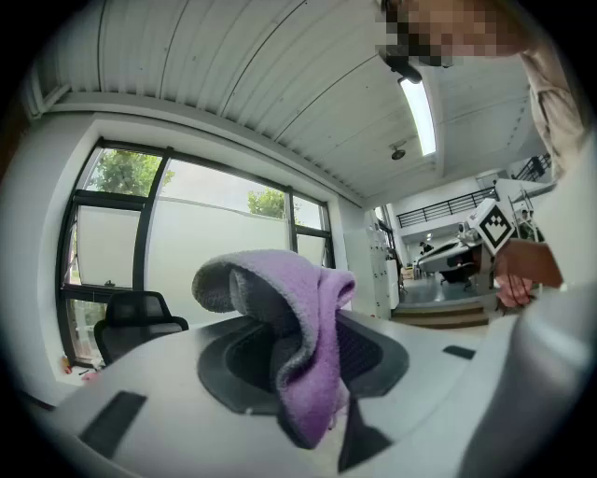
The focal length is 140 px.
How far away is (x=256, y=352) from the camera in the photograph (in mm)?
74

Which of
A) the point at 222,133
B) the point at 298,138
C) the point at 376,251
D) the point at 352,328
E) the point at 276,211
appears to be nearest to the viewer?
the point at 352,328

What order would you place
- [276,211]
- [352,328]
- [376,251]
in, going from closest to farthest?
[352,328] → [276,211] → [376,251]

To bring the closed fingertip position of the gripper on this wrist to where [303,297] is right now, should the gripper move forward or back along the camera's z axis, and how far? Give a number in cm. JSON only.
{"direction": "back", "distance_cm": 3.4}

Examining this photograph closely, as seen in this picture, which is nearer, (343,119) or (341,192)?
(343,119)

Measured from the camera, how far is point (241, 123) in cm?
131.0

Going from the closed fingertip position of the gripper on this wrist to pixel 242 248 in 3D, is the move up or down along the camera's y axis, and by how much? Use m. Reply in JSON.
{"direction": "down", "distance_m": 0.070}

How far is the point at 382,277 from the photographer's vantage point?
2.26m

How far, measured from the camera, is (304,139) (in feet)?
5.49

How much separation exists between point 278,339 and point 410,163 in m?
3.31

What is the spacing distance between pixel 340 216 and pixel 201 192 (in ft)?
7.49

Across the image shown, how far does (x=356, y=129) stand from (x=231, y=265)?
85.21 inches

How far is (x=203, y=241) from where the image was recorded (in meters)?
1.28

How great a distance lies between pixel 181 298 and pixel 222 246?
66.7 centimetres

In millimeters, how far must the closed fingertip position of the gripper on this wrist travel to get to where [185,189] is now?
1787

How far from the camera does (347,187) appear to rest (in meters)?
2.96

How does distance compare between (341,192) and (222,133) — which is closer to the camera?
(222,133)

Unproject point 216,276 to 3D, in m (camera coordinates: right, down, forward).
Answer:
(-0.060, 0.027, 0.089)

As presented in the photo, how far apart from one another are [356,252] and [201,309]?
228.5 centimetres

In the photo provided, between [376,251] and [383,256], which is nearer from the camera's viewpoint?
[376,251]

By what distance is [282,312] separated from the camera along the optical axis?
92mm

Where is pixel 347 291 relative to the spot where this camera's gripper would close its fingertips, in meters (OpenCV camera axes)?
(0.032, -0.007, 0.003)

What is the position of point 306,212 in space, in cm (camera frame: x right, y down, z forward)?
(9.5, -47.8, 256.0)

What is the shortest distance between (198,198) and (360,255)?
2410mm

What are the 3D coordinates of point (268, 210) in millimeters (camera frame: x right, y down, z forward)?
(-473, -397, 1955)

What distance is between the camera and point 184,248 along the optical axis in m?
1.12

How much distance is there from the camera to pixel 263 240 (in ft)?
5.86
